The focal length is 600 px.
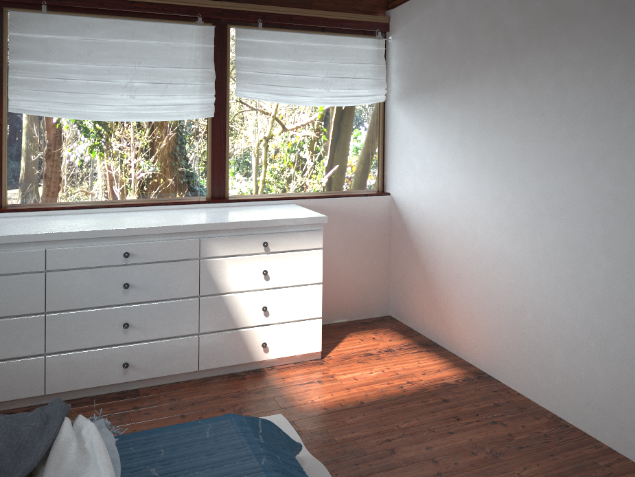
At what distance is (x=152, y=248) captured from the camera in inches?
130

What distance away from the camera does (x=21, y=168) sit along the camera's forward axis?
11.9ft

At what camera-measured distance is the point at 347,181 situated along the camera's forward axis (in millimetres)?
4490

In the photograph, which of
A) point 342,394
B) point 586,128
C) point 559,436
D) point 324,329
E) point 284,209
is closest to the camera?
point 586,128

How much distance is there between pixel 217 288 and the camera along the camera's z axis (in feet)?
11.4

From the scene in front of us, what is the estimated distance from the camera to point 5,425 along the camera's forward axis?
83.9 inches

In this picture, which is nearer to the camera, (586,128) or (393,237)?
(586,128)

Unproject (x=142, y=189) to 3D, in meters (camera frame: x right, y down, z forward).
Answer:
(-1.14, -0.32, 3.92)

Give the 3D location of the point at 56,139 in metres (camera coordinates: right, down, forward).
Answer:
(-1.60, -0.61, 3.65)

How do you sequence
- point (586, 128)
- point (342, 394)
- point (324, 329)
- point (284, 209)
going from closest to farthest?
1. point (586, 128)
2. point (342, 394)
3. point (284, 209)
4. point (324, 329)

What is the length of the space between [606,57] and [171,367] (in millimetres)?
2734

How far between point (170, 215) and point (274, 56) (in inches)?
51.3

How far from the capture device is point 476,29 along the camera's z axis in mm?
3425

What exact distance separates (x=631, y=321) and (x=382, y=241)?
6.81 ft

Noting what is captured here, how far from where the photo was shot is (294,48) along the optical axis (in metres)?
4.05

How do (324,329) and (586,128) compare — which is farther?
(324,329)

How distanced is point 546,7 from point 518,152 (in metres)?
0.77

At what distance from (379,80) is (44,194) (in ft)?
7.86

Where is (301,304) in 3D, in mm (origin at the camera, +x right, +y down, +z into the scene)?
(-94, 382, 3717)

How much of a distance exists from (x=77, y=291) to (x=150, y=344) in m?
0.49

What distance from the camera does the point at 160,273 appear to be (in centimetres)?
335

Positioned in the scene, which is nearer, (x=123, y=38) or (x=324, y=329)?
(x=123, y=38)

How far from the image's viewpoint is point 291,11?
158 inches
